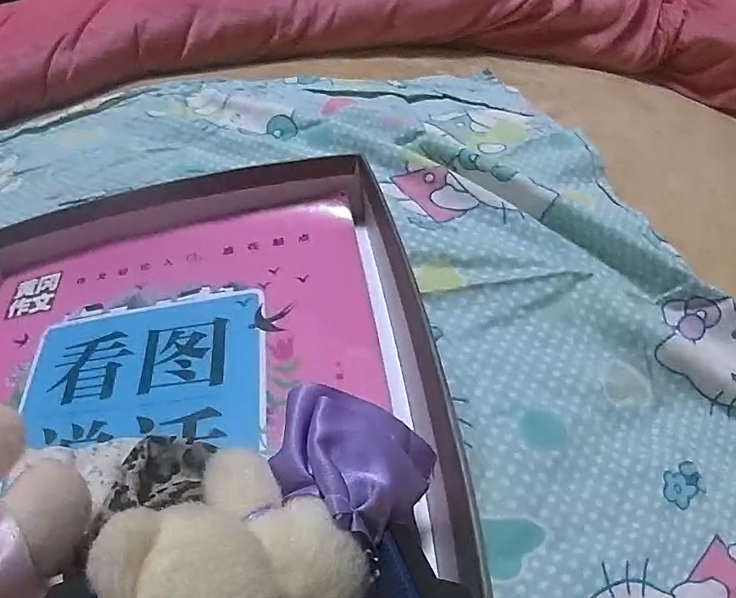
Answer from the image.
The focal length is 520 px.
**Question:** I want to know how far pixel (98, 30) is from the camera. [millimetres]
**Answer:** 443 millimetres.

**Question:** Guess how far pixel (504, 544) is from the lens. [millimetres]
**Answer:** 169 millimetres.

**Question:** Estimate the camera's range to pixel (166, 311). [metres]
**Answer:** 0.230 metres.

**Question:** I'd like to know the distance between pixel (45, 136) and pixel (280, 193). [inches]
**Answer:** 11.0 inches.

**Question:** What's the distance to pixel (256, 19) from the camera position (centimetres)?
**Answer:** 47.4 centimetres.

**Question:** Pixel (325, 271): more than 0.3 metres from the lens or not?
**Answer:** No.

